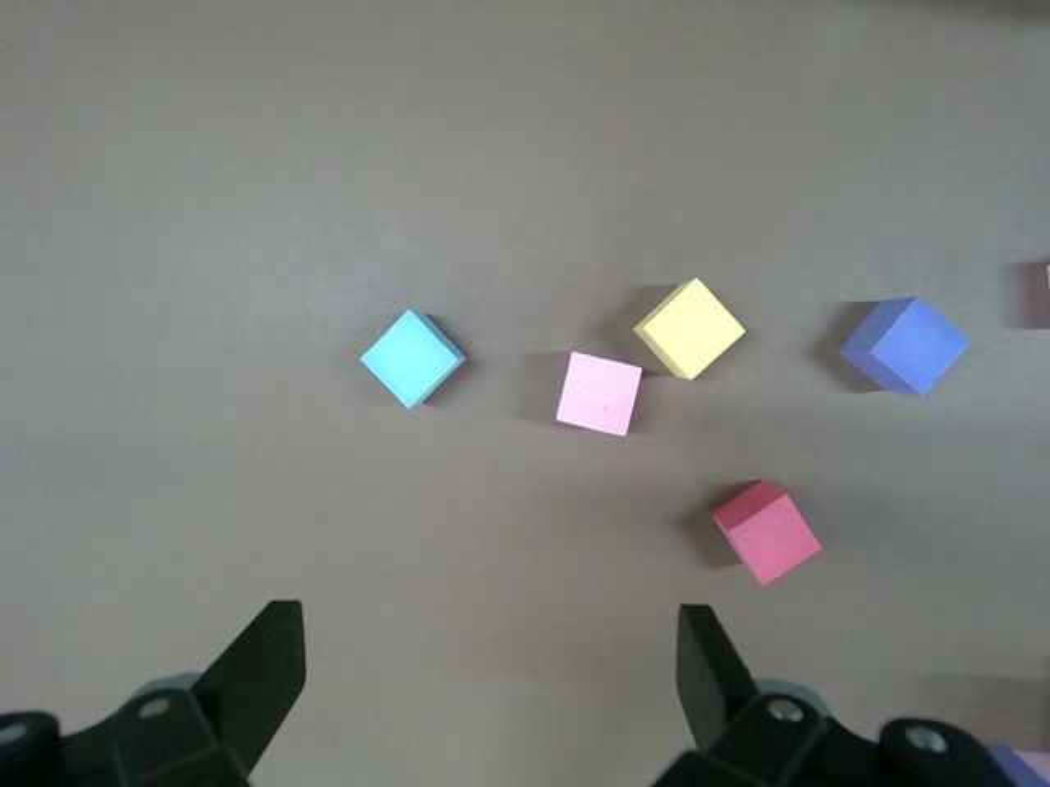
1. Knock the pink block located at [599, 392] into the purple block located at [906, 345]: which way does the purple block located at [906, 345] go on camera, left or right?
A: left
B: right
B
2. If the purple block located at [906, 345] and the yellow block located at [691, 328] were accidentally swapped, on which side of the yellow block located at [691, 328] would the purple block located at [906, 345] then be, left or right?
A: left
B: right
A
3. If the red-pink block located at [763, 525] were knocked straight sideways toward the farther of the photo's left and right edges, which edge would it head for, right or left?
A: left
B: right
A
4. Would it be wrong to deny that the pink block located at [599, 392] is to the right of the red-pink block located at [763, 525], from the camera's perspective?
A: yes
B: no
B
